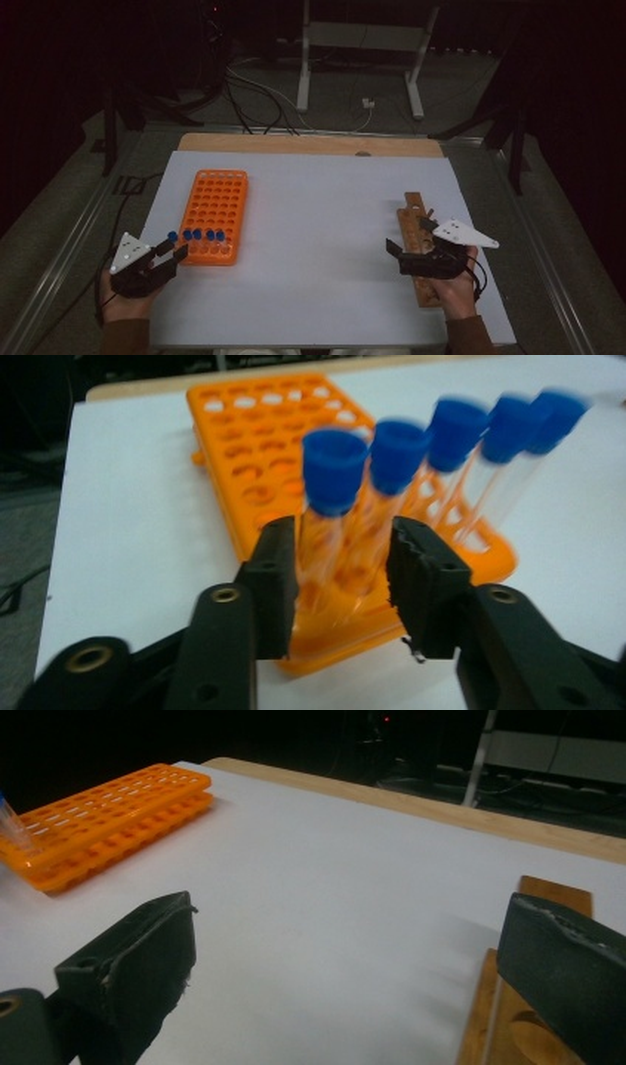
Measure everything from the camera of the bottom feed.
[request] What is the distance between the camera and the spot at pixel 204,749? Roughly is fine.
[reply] 1.43 m
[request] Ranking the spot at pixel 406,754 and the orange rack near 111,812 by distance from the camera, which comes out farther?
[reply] the spot at pixel 406,754
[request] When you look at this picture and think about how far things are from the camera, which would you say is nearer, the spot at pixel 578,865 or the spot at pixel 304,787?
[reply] the spot at pixel 578,865
